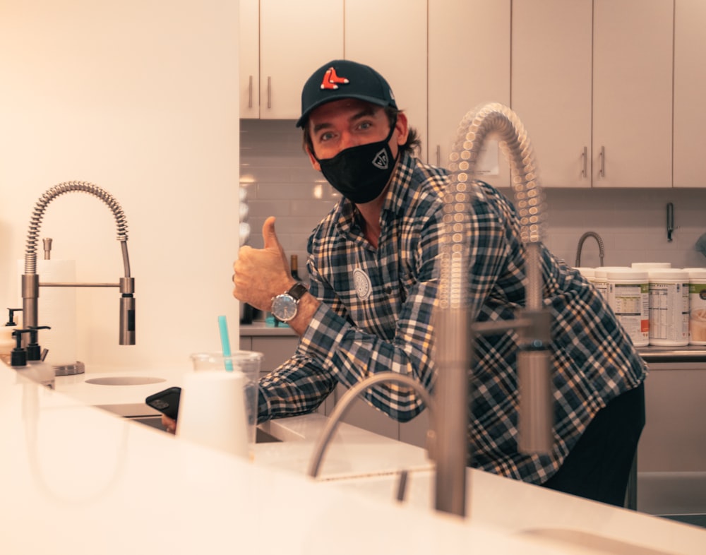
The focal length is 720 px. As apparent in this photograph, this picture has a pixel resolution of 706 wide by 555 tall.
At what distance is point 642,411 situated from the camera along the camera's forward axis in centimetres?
157

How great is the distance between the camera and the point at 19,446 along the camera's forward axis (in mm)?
602

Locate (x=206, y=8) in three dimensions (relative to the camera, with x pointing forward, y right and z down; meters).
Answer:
(2.15, -0.44, -0.80)

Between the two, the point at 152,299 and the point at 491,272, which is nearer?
the point at 491,272

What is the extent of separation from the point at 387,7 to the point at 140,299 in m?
2.07

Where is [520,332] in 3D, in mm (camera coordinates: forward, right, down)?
(646, 150, 50)

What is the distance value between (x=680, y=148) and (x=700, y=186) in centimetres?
22

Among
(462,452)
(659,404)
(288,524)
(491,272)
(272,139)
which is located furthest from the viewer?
(272,139)

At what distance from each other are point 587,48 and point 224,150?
2214 millimetres

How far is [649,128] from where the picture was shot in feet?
11.8

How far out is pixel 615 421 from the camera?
1.51 meters

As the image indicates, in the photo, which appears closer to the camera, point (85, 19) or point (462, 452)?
point (462, 452)

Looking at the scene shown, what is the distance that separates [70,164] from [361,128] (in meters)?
1.03

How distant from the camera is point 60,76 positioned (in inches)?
83.0

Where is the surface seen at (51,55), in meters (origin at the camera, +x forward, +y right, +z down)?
(2.10, -0.88, -0.65)

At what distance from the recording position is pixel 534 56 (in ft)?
11.6

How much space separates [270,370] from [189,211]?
3.85 feet

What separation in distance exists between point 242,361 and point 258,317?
2598 mm

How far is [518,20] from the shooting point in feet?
11.6

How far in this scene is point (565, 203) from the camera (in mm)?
3865

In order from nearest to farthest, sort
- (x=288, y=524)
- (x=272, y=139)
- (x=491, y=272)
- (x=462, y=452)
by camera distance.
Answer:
1. (x=288, y=524)
2. (x=462, y=452)
3. (x=491, y=272)
4. (x=272, y=139)

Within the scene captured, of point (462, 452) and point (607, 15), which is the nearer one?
point (462, 452)

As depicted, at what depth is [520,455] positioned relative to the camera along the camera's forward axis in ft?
4.69
